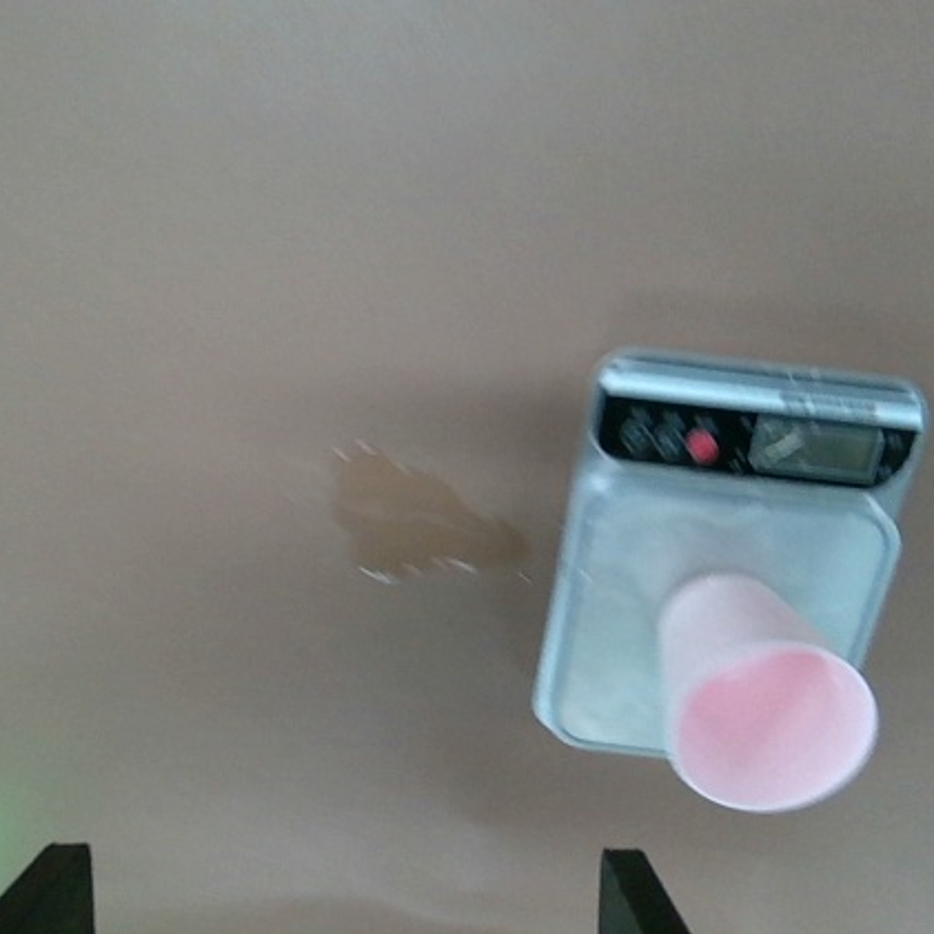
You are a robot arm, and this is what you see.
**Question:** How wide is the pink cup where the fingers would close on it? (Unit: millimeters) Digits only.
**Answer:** 73

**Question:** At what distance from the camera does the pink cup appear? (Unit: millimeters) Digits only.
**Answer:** 346

